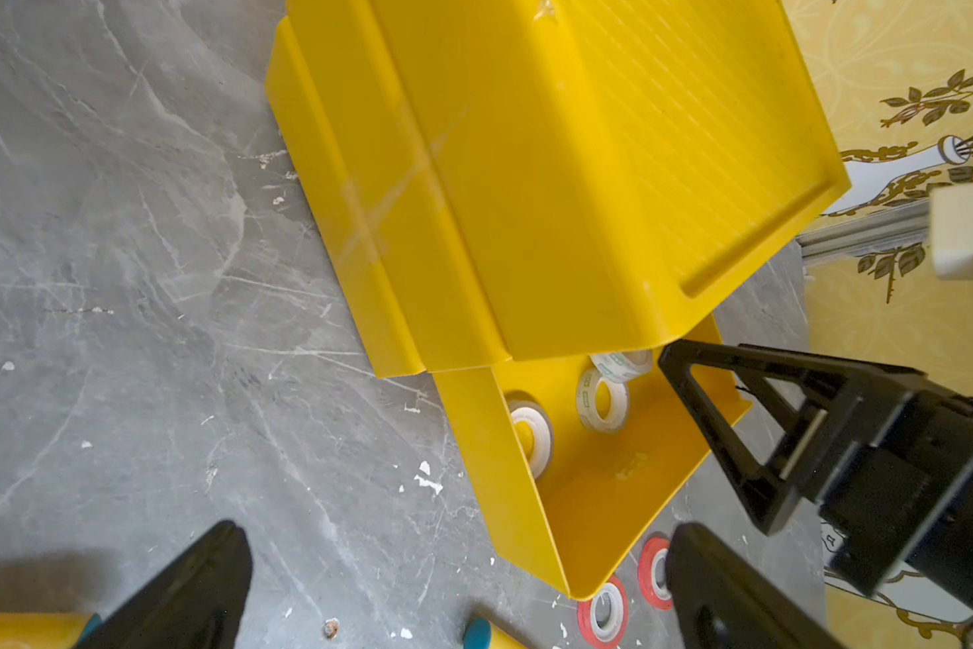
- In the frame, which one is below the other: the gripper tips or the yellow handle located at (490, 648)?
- the yellow handle located at (490, 648)
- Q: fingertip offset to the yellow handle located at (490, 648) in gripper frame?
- right by 25 mm, then down by 238 mm, then forward by 101 mm
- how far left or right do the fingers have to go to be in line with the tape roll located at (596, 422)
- right by 98 mm
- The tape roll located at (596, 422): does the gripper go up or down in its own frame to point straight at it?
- down
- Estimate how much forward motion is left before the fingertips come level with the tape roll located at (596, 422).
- 170 mm
